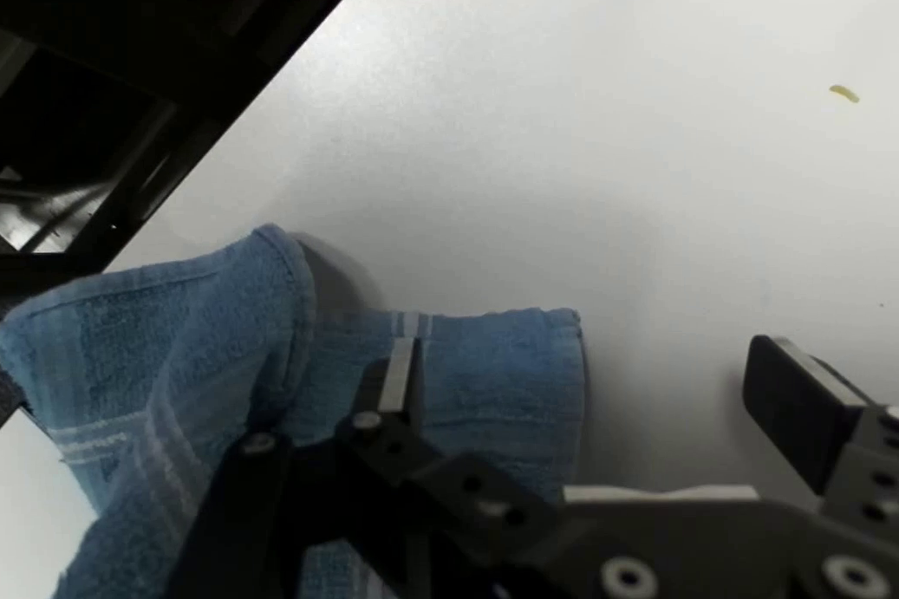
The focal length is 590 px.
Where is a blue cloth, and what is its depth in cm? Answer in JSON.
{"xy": [172, 354], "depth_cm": 16.9}
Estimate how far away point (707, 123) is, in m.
0.208
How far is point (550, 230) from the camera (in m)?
0.215
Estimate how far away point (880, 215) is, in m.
0.206
